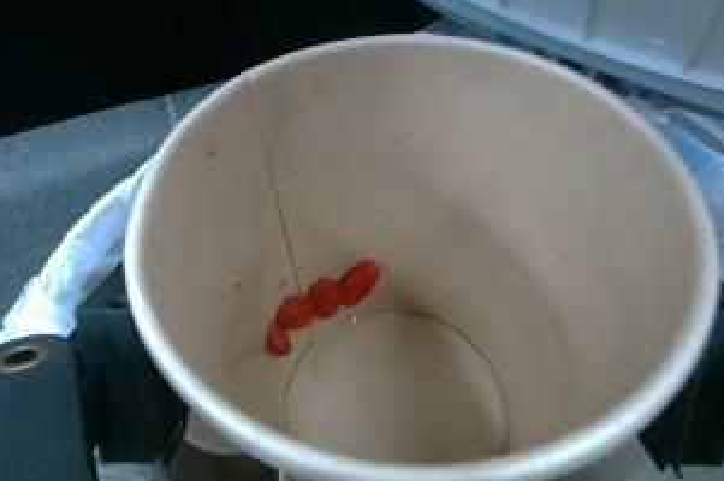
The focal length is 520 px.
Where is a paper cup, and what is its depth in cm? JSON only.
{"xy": [508, 198], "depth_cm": 11.2}
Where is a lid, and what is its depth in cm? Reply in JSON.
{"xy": [653, 3], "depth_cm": 14.7}
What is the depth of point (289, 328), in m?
0.15
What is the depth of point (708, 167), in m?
0.17
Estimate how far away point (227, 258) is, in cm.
9.8
